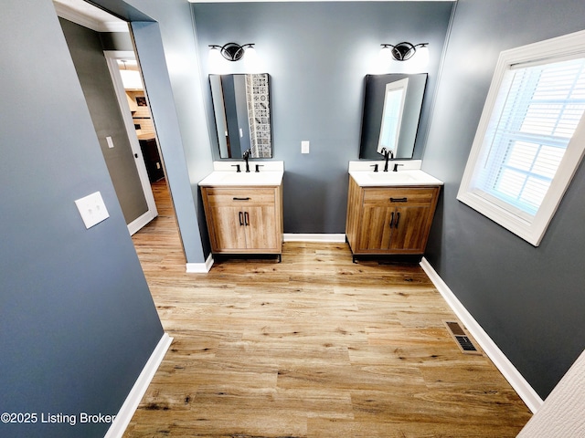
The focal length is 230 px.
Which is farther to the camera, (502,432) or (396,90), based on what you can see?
(396,90)

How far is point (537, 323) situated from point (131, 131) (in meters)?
4.26

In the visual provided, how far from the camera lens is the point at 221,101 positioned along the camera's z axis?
2.28 metres

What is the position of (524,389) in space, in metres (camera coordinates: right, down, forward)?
(1.33, 0.98, 1.31)

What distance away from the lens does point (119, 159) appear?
9.37 feet

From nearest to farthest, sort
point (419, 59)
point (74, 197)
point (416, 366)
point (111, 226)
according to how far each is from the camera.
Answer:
point (74, 197) < point (111, 226) < point (416, 366) < point (419, 59)

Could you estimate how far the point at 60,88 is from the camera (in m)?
0.86

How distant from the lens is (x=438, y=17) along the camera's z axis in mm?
2002

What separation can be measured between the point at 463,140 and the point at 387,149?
2.31 ft

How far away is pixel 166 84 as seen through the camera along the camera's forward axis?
1.68 metres

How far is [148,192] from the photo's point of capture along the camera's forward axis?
11.3ft

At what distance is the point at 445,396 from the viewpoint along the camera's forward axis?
1327 millimetres

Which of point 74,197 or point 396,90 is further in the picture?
point 396,90

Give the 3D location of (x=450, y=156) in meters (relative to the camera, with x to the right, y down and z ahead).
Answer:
(1.37, -0.55, 1.99)

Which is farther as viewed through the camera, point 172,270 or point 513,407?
point 172,270

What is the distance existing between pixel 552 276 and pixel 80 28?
4248mm

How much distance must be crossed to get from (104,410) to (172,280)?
123 centimetres

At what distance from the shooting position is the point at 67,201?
35.2 inches

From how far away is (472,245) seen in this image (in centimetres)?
172

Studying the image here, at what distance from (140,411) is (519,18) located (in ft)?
10.4

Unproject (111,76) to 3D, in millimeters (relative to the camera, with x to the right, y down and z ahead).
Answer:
(-2136, -1684, 2682)

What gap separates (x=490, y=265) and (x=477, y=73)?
1.40 m

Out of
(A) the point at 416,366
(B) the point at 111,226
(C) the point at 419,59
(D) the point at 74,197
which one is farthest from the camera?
(C) the point at 419,59
